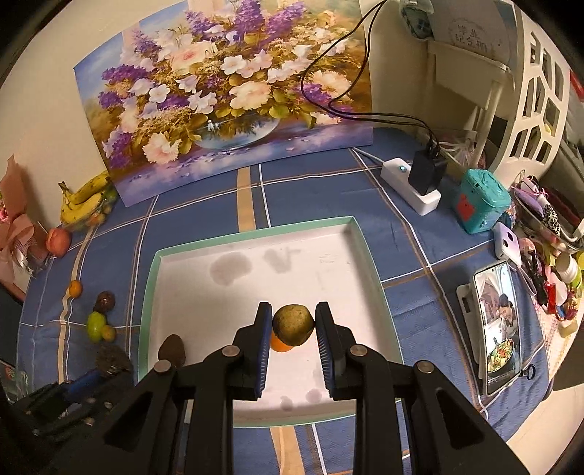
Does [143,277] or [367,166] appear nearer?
[143,277]

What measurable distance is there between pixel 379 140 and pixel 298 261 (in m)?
0.363

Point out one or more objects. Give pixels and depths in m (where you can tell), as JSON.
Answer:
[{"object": "yellow-brown fruit", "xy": [294, 323], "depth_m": 0.111}, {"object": "orange", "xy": [281, 345]}]

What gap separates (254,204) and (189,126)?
20.6cm

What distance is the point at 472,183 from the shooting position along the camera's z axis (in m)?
0.243

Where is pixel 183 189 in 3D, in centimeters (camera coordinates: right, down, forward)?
(-22.1, -12.5, 40.9)

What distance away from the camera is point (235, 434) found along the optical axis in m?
0.173

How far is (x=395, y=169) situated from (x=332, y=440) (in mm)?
397

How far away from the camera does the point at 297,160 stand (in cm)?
41.1

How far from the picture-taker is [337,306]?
0.809 feet

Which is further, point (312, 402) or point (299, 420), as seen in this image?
point (312, 402)

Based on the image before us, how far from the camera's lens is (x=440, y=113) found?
40.4 centimetres

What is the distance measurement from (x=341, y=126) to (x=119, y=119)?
0.450m

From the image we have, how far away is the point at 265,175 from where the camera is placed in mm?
393

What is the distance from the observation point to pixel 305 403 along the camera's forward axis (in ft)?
0.622

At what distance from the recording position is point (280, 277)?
27.6 centimetres

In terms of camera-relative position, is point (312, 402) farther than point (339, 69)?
No

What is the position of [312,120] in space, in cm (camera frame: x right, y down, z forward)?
(4.1, -24.8, 37.5)
